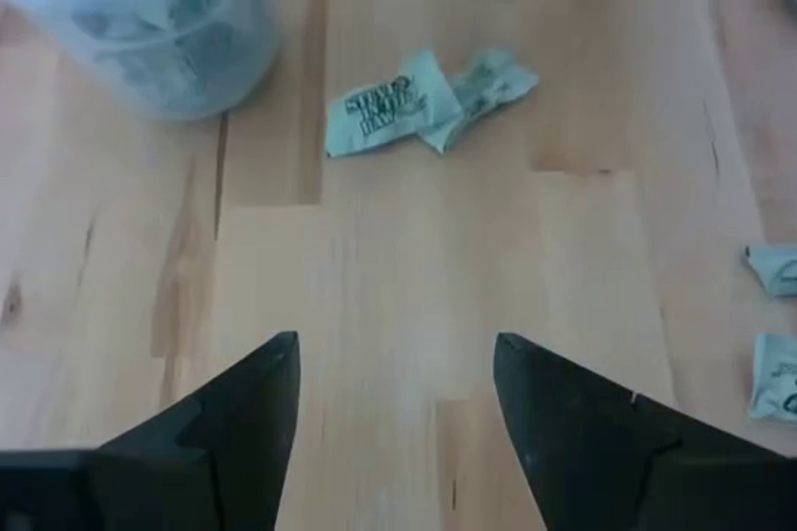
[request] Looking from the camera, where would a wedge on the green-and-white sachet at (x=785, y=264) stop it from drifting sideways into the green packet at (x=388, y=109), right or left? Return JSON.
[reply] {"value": "left"}
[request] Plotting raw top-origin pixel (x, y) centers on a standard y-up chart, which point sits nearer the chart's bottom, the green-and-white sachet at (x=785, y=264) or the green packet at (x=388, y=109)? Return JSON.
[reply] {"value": "the green packet"}
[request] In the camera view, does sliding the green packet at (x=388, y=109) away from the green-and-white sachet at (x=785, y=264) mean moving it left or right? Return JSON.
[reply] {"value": "left"}
